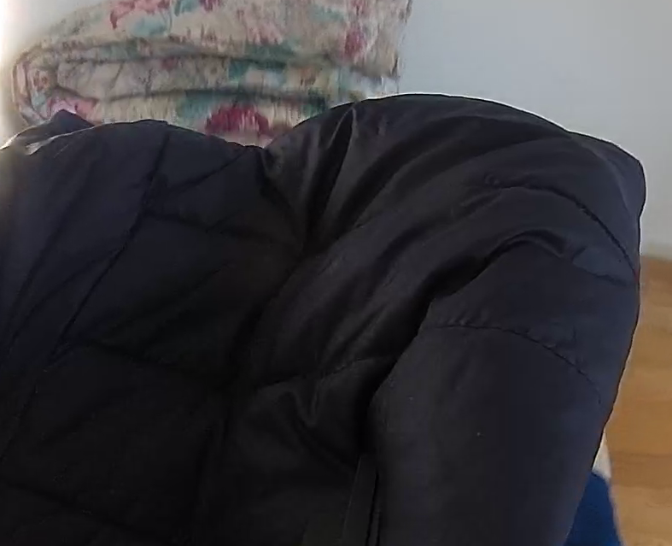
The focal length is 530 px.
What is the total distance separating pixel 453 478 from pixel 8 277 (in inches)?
6.45

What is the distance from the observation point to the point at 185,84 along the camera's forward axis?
86.8 centimetres

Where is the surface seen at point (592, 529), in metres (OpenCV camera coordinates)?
(0.102, 0.104, 0.176)

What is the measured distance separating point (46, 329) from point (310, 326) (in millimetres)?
96

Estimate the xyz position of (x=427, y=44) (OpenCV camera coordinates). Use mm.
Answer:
(203, -562, 1182)

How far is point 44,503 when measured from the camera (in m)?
0.132

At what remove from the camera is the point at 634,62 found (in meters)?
1.068

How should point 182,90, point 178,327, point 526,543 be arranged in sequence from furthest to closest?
point 182,90 → point 178,327 → point 526,543

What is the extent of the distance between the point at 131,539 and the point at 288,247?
0.101 meters

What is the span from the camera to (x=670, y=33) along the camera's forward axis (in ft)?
3.283

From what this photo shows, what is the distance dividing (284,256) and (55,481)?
0.102 meters

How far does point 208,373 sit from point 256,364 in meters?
0.017

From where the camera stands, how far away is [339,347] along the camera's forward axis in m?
0.136

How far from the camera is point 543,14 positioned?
1074mm

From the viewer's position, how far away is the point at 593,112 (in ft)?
3.820

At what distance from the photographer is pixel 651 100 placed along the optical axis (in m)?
1.102

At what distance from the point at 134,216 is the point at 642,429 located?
2.938ft

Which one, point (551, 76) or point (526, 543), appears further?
point (551, 76)

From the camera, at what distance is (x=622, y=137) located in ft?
3.856

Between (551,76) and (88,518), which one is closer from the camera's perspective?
(88,518)

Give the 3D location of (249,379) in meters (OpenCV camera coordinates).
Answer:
(-0.025, 0.030, 0.146)

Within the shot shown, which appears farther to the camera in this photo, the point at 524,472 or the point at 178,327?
the point at 178,327

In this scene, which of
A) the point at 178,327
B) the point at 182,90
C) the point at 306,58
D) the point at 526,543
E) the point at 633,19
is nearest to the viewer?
the point at 526,543
